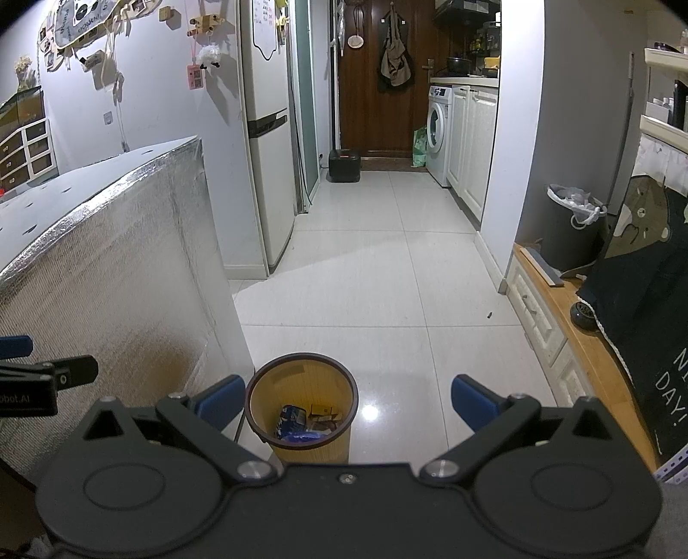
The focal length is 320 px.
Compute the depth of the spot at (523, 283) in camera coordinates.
1.119 metres
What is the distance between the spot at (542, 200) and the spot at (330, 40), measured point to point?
2.330 metres
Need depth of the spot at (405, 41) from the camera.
2.251 metres
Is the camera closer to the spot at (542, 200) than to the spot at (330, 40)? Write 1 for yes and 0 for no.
1
